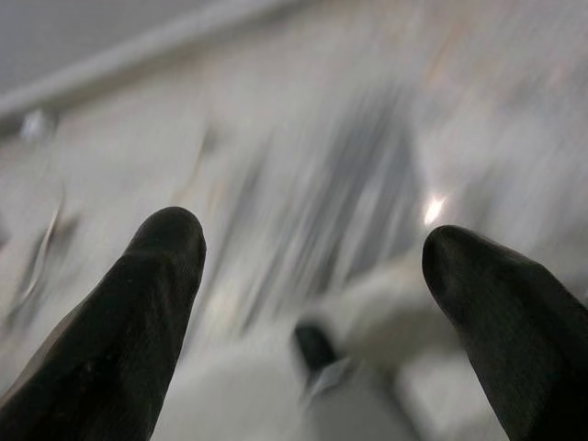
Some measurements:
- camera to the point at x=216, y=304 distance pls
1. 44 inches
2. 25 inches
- 2.
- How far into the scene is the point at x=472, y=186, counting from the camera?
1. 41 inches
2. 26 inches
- 2.
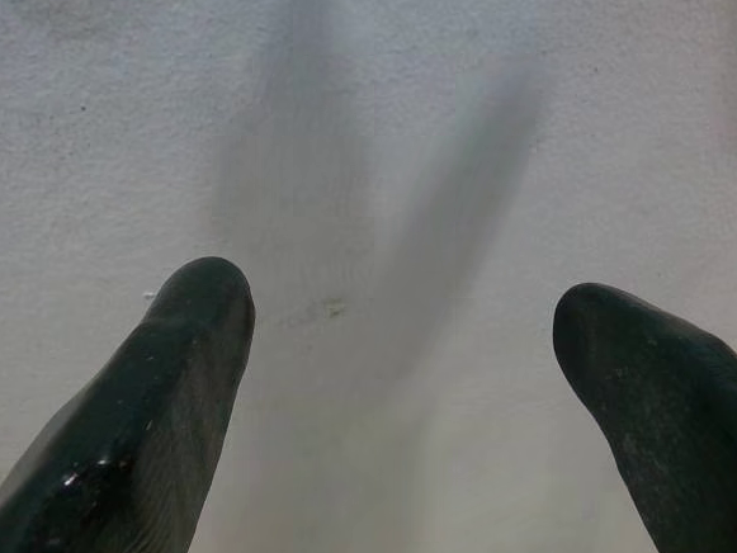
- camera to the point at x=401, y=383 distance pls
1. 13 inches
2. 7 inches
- 1.
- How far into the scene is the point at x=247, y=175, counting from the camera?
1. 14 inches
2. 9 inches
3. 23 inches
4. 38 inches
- 2.
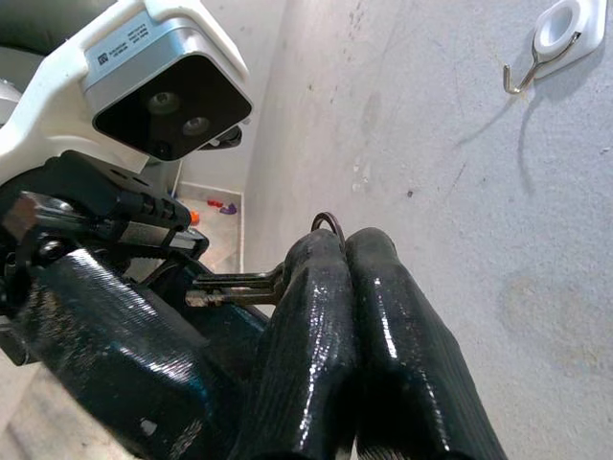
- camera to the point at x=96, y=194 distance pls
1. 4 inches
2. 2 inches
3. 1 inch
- 1.
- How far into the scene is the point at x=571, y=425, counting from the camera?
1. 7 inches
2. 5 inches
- 1.
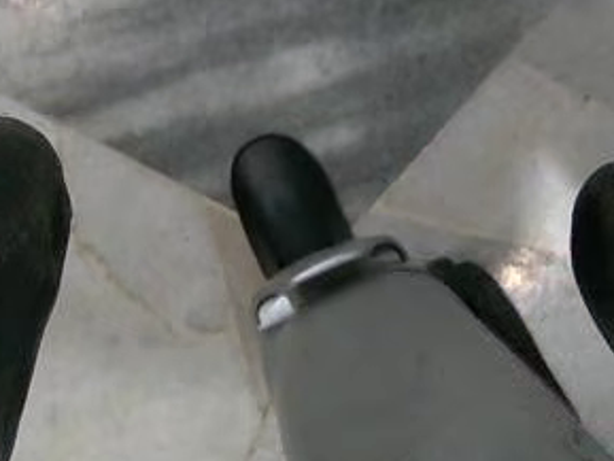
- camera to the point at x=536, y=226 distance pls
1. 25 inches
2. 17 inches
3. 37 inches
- 1.
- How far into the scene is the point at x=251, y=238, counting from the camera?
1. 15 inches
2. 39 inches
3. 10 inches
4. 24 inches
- 4.
